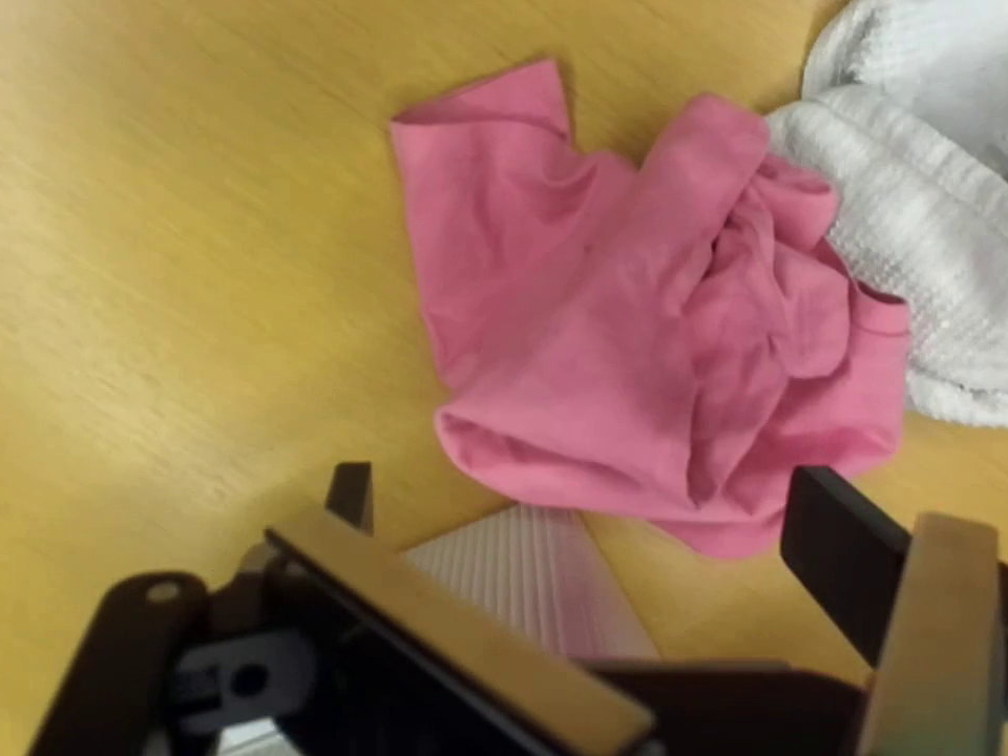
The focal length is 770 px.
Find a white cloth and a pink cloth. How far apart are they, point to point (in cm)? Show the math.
White cloth: at (948, 132), depth: about 30.0 cm
Pink cloth: at (668, 353), depth: about 30.9 cm
Offset across the image: about 13.6 cm
Depth offset = 30.9 - 30.0 = 0.9 cm
Straight-line distance = sqrt(offset across the image^2 + depth offset^2) = sqrt(13.6^2 + 0.9^2) = 13.6 cm
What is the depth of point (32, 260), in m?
0.394
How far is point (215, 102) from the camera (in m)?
0.357
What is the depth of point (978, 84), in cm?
30.2
